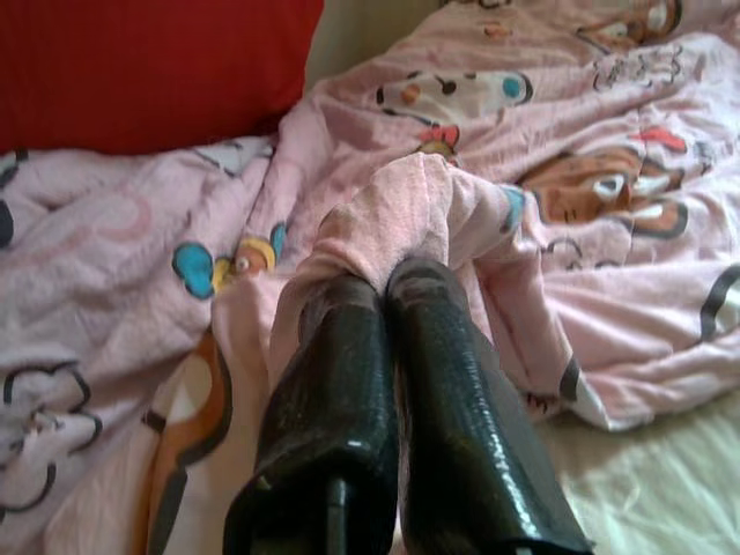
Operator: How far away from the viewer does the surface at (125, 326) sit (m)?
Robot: 0.321 m
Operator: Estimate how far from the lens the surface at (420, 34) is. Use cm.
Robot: 86.7 cm
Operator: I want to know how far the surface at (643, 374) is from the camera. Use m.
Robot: 0.329 m
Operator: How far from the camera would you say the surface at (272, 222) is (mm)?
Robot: 432 mm
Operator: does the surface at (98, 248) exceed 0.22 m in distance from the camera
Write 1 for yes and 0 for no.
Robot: 1
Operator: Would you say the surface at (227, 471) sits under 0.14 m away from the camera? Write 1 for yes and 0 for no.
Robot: 0
